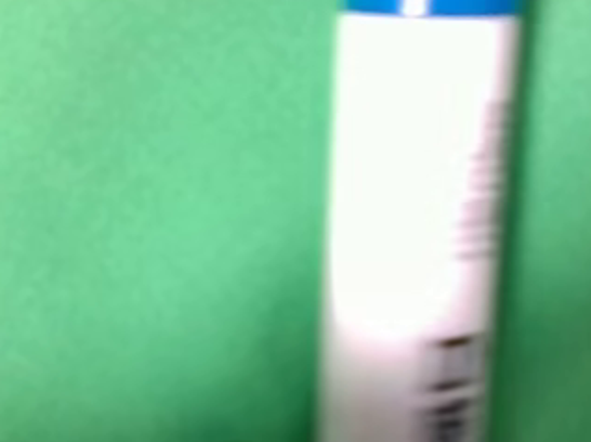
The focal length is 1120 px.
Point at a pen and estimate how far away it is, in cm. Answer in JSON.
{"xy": [428, 312], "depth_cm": 9.6}
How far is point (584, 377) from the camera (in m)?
0.116
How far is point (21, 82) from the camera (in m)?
0.104
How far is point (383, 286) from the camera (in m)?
0.096
